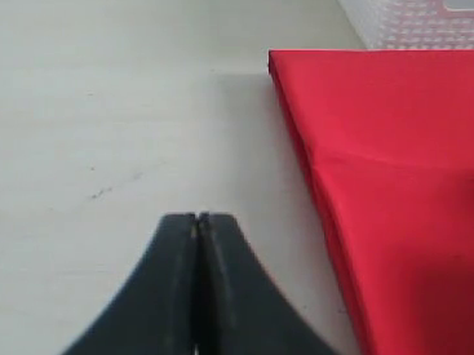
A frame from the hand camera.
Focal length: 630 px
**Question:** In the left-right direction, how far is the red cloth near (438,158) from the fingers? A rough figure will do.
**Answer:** That's 6 in right.

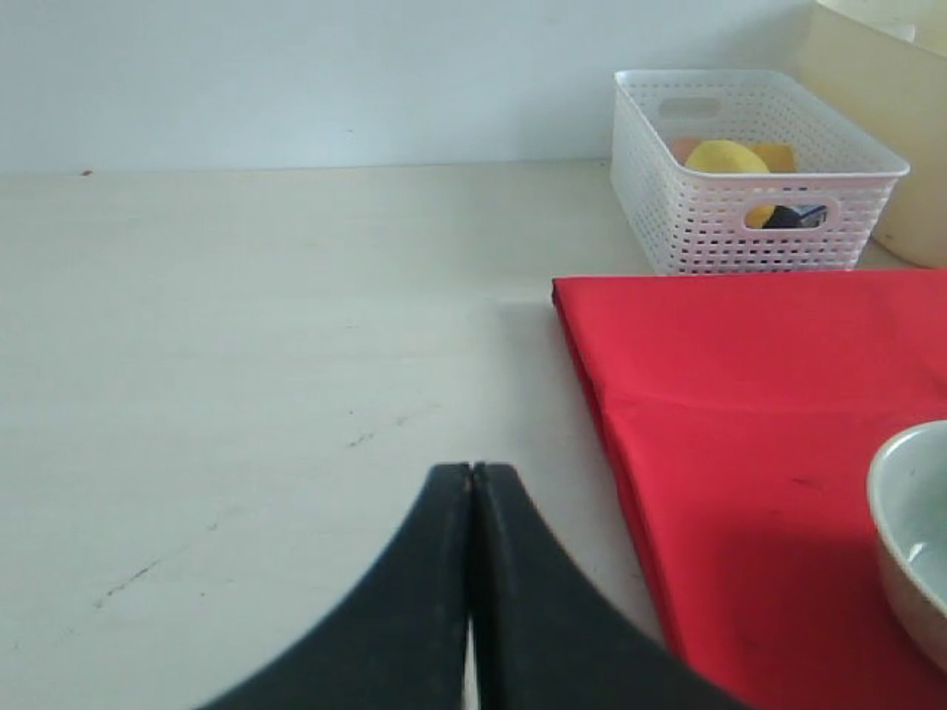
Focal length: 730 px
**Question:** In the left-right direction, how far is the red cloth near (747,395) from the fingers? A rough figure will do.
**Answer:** That's 6 in right.

